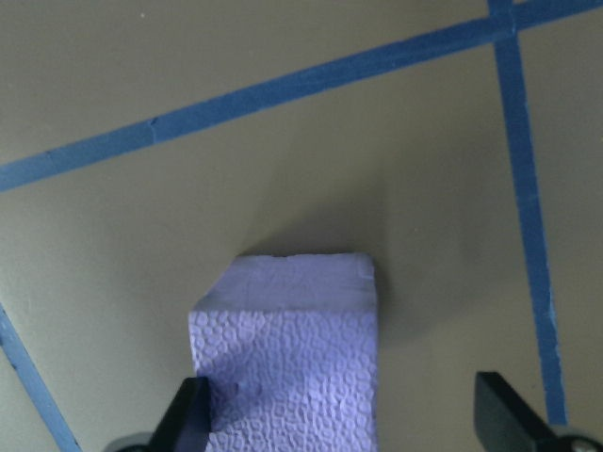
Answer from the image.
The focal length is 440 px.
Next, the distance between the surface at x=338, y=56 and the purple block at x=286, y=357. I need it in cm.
11
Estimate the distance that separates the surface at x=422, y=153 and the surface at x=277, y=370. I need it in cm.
10
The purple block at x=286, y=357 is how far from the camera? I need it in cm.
14
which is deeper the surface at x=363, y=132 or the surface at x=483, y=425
surface at x=363, y=132
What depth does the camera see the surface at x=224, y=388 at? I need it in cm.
14
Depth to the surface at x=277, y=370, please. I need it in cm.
14
